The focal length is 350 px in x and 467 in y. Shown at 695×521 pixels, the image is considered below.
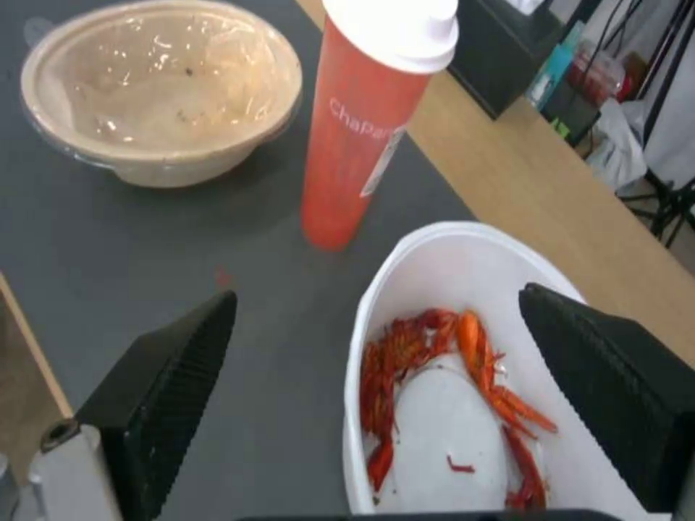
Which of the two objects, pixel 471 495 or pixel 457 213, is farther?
pixel 457 213

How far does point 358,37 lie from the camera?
0.191m

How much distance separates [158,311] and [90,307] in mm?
46

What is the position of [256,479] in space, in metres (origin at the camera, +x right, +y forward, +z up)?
(-0.066, 0.248, -0.116)

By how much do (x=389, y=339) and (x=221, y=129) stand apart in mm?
217

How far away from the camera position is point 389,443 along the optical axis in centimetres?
27.8

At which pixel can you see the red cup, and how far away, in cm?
(355, 145), 24.5 cm

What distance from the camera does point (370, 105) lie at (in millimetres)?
220

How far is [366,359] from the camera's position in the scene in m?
0.287

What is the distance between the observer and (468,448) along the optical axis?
301 millimetres

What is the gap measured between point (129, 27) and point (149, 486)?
33.5 centimetres

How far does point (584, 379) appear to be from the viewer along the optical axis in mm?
93

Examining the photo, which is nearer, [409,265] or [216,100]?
[409,265]

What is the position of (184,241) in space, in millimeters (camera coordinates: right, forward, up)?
(-143, 303, 14)

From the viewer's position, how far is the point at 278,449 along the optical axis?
0.260m

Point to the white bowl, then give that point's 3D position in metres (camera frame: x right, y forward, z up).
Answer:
(448, 426), at (0.086, 0.303, -0.107)

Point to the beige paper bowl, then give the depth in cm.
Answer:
(159, 109), 33.3 cm

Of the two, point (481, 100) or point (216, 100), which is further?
point (481, 100)

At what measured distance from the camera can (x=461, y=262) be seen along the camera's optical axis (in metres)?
0.301

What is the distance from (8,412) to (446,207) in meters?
1.115
